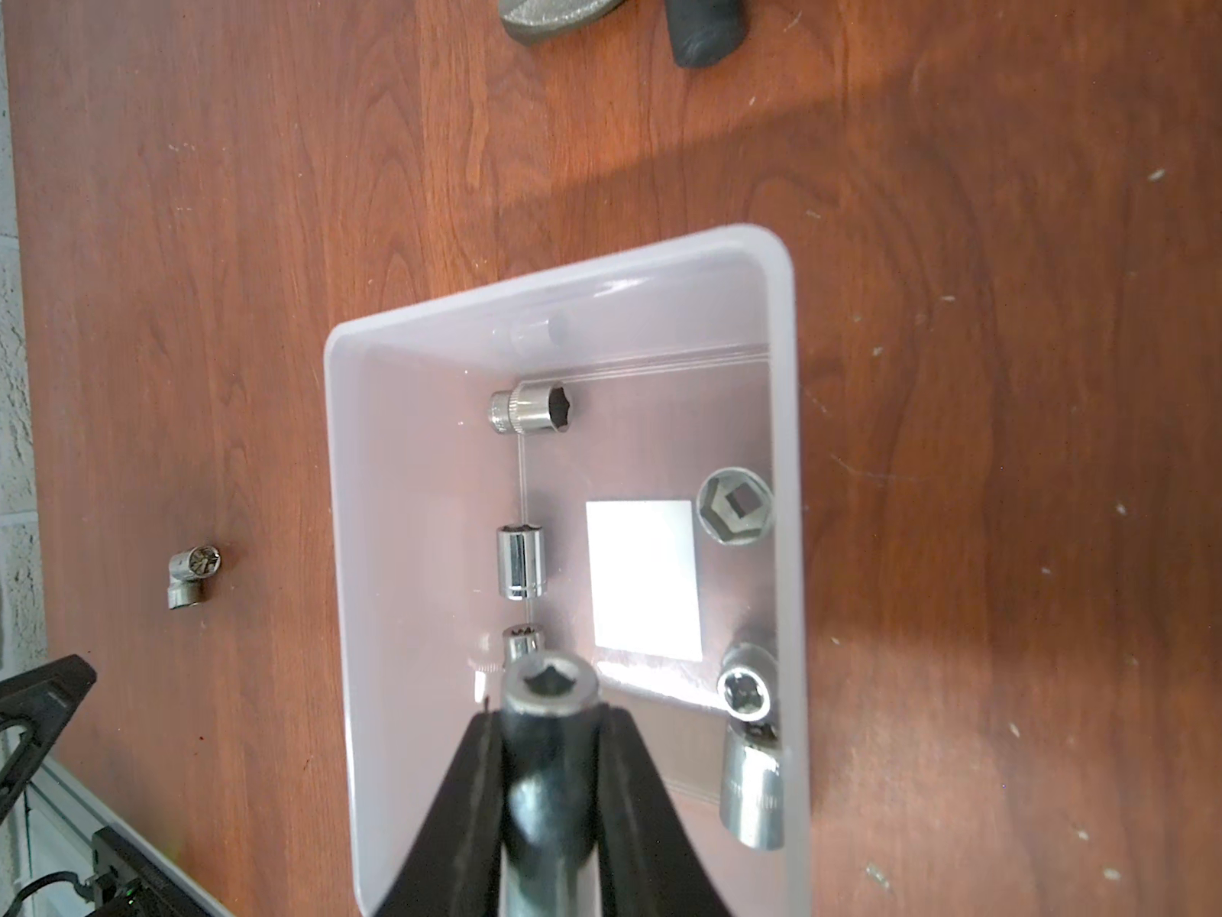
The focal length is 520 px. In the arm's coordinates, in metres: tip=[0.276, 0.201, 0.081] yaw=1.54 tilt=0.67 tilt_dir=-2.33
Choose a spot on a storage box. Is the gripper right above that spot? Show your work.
Storage box: at (401, 491)
Where the gripper would land: (678, 622)
Gap right in the image ≈ -0.064 m
Gap up in the image ≈ 0.038 m
Image right, in the arm's axes = (cos(yaw), sin(yaw)) = (cos(1.54), sin(1.54)) = (0.031, 1.000)
Image up, in the arm's axes = (-sin(yaw), cos(yaw)) = (-1.000, 0.031)
Move = gap right * image right + gap up * image up = -0.064 * (0.031, 1.000) + 0.038 * (-1.000, 0.031) = (-0.040, -0.063) m
New position = tip + move = (0.276, 0.201) + (-0.040, -0.063) = (0.236, 0.138) m
Distance to move = sqrt((-0.040)^2 + (-0.063)^2) = 0.075 m
Lined up (within 0.02 m)? 0.075 >= 0.02, so no
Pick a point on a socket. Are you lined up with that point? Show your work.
Socket: at (550, 688)
Where the gripper would land: (678, 622)
Gap right in the image ≈ 0.006 m (as if seen from straight overhead; perspective puts the point's pixel left of the landing spot)
Gap up in the image ≈ 0.017 m (as if seen from straight overhead; perspective puts the point's pixel below the landing spot)
Image right, in the arm's axes = (cos(yaw), sin(yaw)) = (cos(1.54), sin(1.54)) = (0.031, 1.000)
Image up, in the arm's axes = (-sin(yaw), cos(yaw)) = (-1.000, 0.031)
Move = gap right * image right + gap up * image up = 0.006 * (0.031, 1.000) + 0.017 * (-1.000, 0.031) = (-0.017, 0.007) m
New position = tip + move = (0.276, 0.201) + (-0.017, 0.007) = (0.259, 0.208) m
Distance to move = sqrt((-0.017)^2 + 0.007^2) = 0.018 m
Lined up (within 0.02 m)? 0.018 < 0.02, so yes
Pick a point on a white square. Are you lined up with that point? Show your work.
White square: at (645, 583)
Where the gripper would land: (678, 622)
Gap right in the image ≈ -0.010 m
Gap up in the image ≈ 0.011 m
Image right, in the arm's axes = (cos(yaw), sin(yaw)) = (cos(1.54), sin(1.54)) = (0.031, 1.000)
Image up, in the arm's axes = (-sin(yaw), cos(yaw)) = (-1.000, 0.031)
Move = gap right * image right + gap up * image up = -0.010 * (0.031, 1.000) + 0.011 * (-1.000, 0.031) = (-0.011, -0.010) m
New position = tip + move = (0.276, 0.201) + (-0.011, -0.010) = (0.265, 0.191) m
Distance to move = sqrt((-0.011)^2 + (-0.010)^2) = 0.015 m
Lined up (within 0.02 m)? 0.015 < 0.02, so yes
